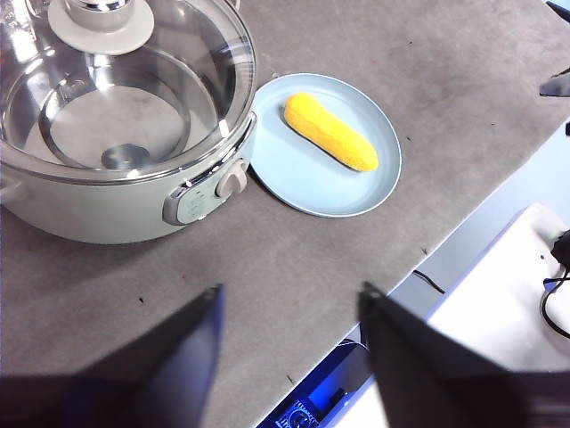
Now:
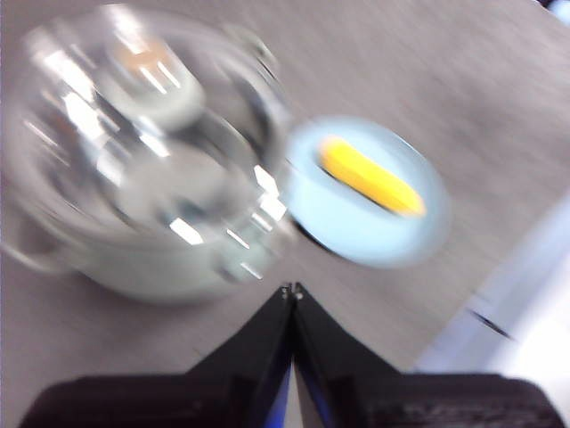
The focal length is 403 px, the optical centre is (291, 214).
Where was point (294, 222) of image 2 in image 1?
[248, 171]
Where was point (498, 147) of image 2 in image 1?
[455, 108]
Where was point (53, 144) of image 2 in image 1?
out of view
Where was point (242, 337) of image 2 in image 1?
on the gripper
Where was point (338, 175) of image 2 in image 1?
[297, 126]
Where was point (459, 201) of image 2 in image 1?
[414, 159]
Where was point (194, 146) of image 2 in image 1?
[142, 83]
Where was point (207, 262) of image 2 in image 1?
[154, 207]
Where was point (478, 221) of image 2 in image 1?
[431, 180]
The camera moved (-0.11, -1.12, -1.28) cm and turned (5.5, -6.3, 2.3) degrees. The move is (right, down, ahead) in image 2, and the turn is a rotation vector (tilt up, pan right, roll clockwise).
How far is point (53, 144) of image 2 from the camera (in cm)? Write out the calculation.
Match in image 1: out of view, so can't triangulate
Depth by eye ≈ 34.1 cm
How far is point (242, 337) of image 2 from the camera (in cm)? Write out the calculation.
Match in image 1: it moves with the camera, so can't triangulate
Depth by eye ≈ 9.4 cm
